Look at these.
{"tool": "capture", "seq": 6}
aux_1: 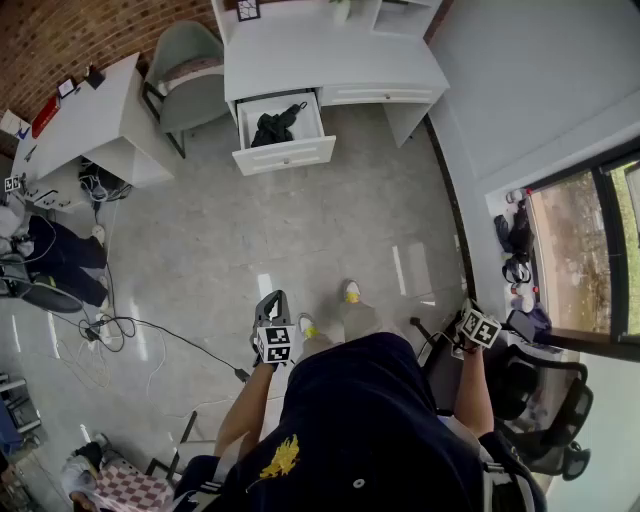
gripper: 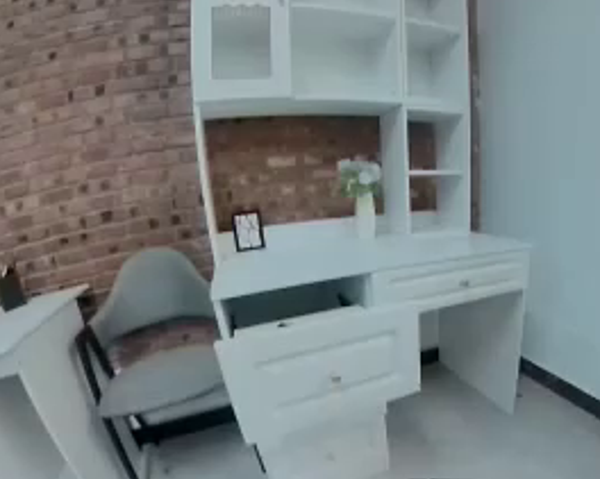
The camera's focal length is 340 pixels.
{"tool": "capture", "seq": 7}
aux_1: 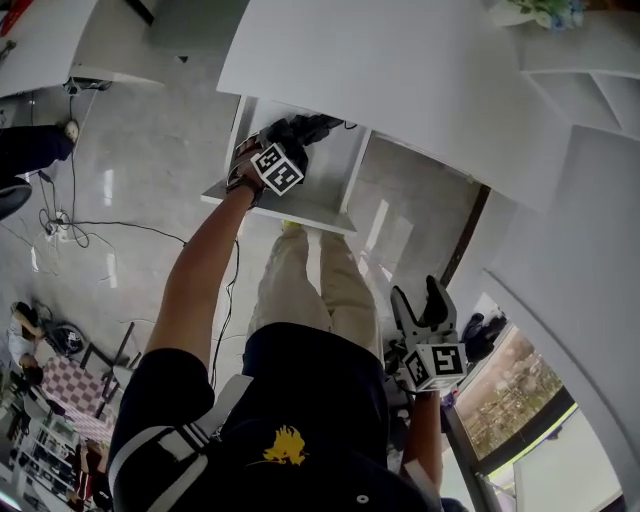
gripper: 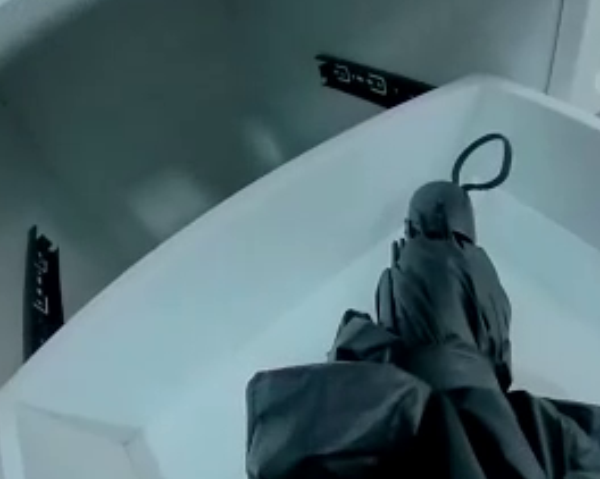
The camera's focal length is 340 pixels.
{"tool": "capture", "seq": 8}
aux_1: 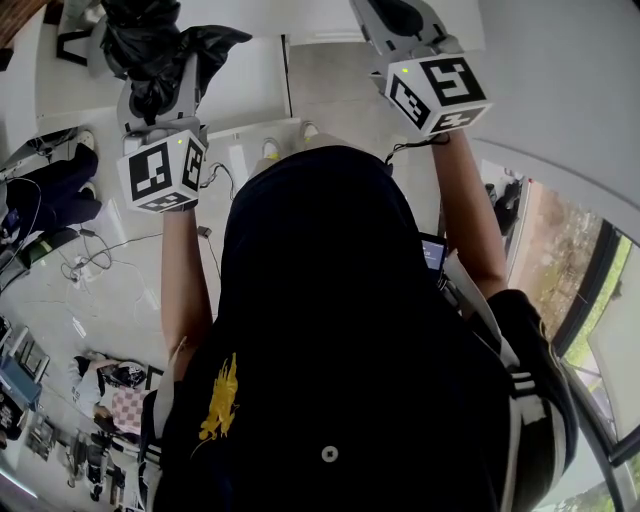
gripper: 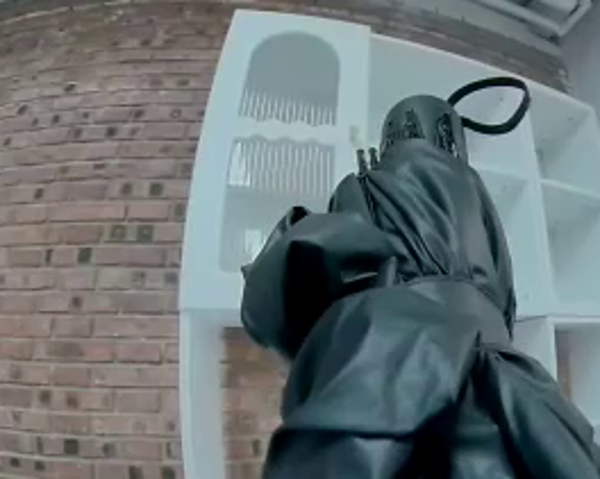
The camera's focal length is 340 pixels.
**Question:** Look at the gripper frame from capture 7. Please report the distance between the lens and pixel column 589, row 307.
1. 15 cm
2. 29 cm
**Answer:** 1. 15 cm

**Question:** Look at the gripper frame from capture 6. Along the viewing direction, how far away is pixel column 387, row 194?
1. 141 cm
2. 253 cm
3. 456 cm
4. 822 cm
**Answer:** 1. 141 cm

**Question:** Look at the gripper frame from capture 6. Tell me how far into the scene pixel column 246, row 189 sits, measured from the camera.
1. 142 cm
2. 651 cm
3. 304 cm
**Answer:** 1. 142 cm

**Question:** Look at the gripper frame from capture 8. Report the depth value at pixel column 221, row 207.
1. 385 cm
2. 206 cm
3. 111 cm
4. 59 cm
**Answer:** 4. 59 cm

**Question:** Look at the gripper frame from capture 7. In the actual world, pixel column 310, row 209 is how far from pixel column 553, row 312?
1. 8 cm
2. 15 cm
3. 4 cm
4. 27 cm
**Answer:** 2. 15 cm

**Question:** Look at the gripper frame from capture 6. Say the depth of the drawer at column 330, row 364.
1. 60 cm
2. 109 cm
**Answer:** 1. 60 cm

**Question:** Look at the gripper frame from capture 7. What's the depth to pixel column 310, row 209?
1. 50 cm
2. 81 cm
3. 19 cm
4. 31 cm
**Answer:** 3. 19 cm

